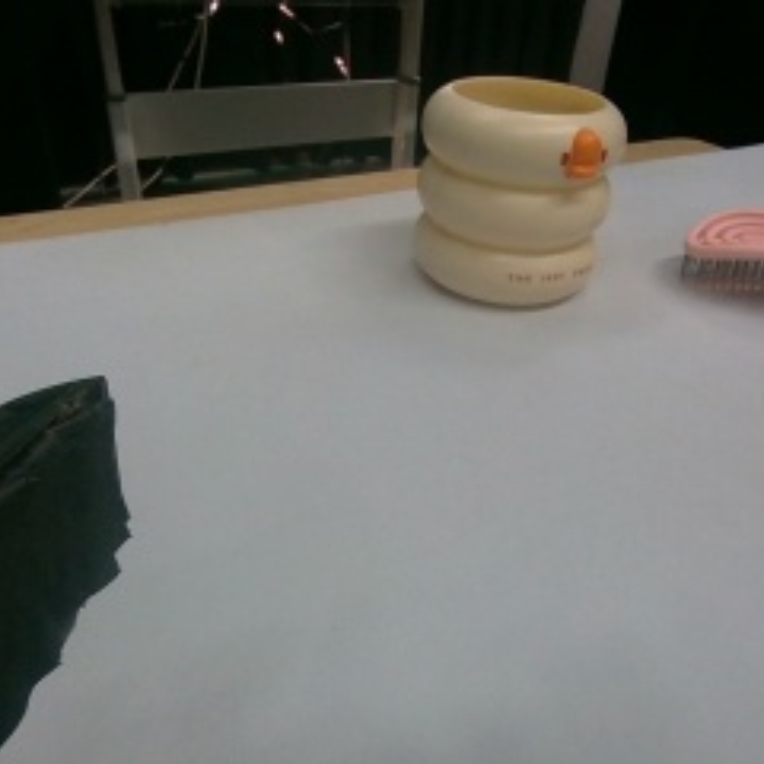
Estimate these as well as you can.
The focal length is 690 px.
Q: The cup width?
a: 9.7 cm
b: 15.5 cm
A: a
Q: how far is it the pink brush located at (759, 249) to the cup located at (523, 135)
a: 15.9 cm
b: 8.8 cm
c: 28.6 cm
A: a
